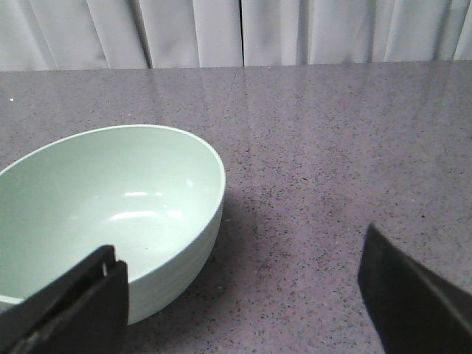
Straight-line distance, gripper fingertips to the bowl near (110, 200)? Use m. Round it. Format: JSON
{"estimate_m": 0.29}
